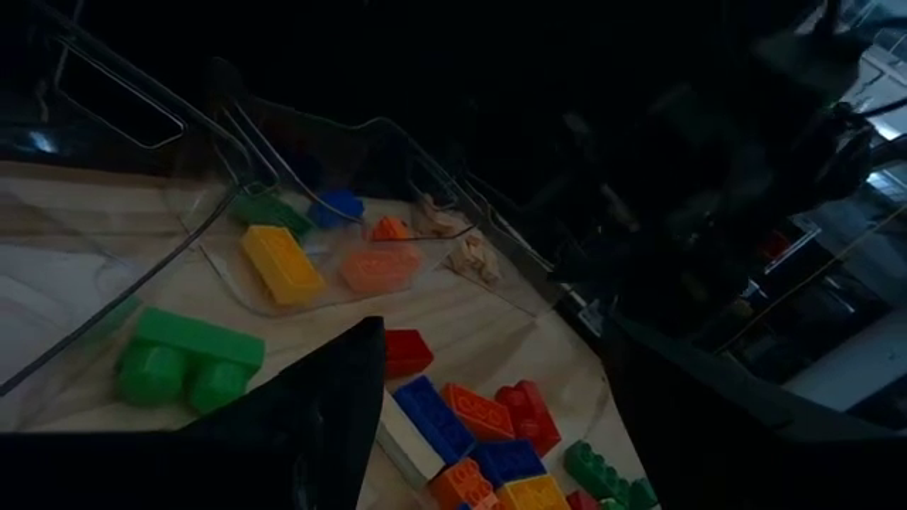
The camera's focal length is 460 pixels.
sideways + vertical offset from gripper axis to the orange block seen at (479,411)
0.8 centimetres to the right and 19.3 centimetres down.
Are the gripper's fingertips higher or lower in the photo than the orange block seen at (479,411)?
Higher.
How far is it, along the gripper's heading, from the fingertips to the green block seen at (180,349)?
11.5 centimetres.
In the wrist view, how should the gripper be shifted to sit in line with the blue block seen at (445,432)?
1.9 centimetres to the left and 17.7 centimetres down.
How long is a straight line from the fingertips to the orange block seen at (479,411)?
29.1 centimetres.
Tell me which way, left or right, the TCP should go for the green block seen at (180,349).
Left.
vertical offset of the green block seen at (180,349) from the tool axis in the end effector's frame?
7.2 centimetres down.
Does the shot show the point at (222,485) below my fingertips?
Yes.
